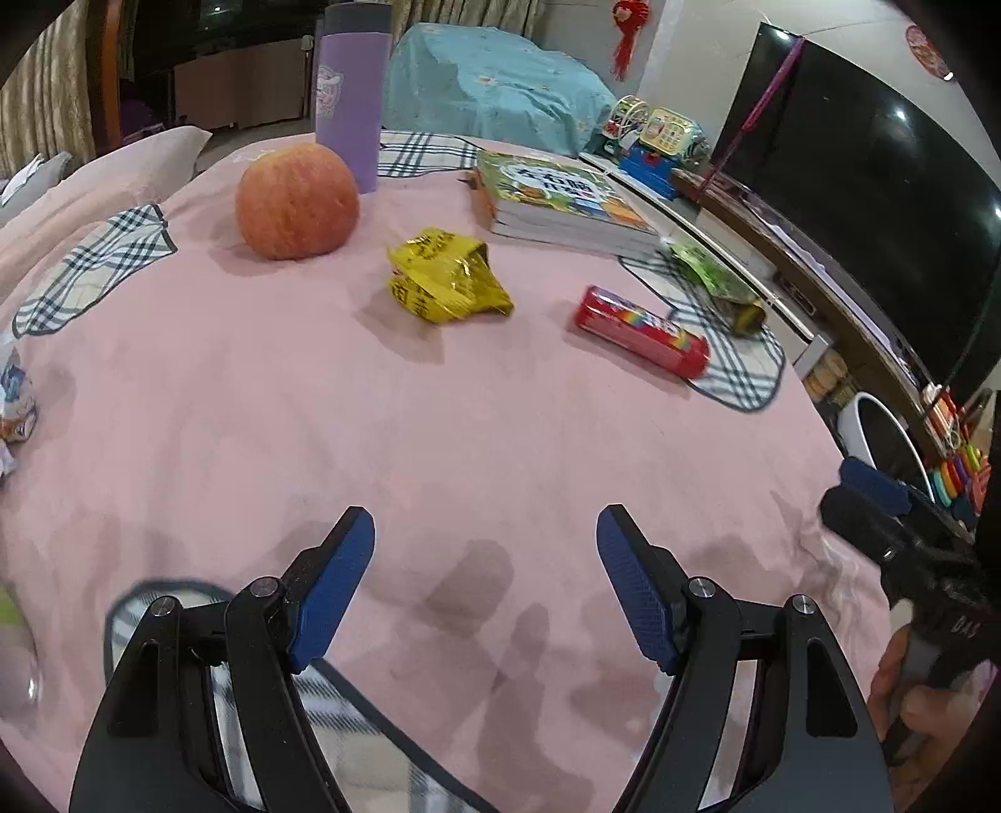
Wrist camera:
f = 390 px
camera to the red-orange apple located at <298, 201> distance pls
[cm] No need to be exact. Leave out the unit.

21

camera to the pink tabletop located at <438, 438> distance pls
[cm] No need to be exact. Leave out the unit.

17

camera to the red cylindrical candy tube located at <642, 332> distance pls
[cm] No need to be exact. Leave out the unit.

22

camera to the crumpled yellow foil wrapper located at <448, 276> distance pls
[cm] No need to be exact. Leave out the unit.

19

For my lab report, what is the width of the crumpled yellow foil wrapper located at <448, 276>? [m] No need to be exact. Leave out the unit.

0.06

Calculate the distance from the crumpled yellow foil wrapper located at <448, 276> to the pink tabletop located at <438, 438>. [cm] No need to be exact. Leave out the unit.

9

